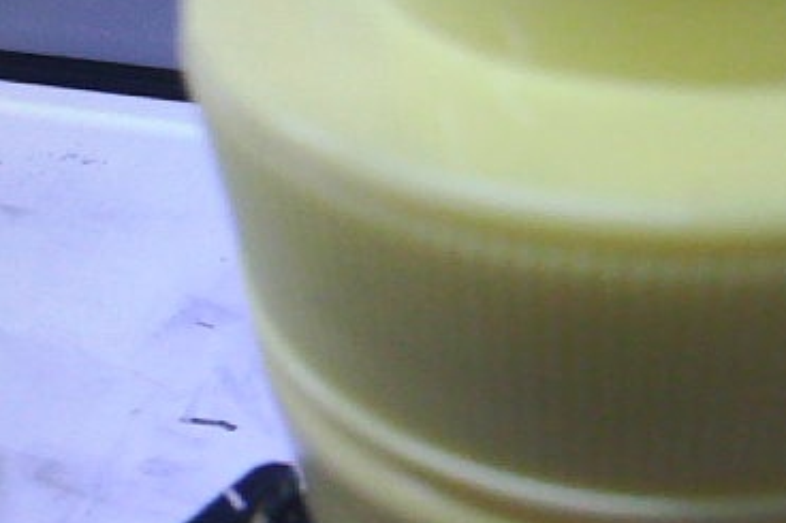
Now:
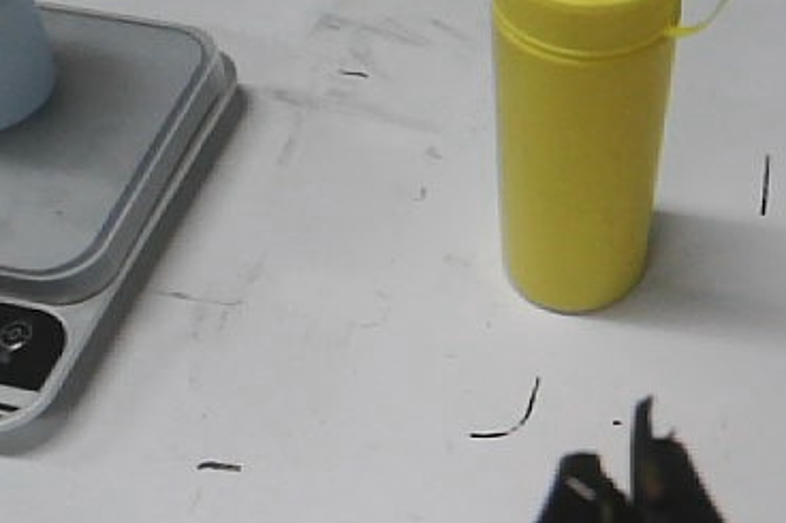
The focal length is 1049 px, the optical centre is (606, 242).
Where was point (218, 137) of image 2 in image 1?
out of view
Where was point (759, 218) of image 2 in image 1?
out of view
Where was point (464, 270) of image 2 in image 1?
out of view
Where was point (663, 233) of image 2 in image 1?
out of view
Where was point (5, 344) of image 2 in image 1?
out of view
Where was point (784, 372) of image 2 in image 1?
out of view
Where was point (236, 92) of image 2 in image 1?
out of view
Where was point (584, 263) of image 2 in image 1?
out of view
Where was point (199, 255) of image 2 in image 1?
out of view
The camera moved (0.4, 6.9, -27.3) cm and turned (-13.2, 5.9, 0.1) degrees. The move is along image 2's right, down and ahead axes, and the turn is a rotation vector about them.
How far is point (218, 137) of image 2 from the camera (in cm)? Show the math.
Match in image 1: out of view, so can't triangulate
Depth ~ 48.7 cm
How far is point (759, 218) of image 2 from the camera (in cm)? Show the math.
Match in image 1: out of view, so can't triangulate
Depth ~ 47.8 cm
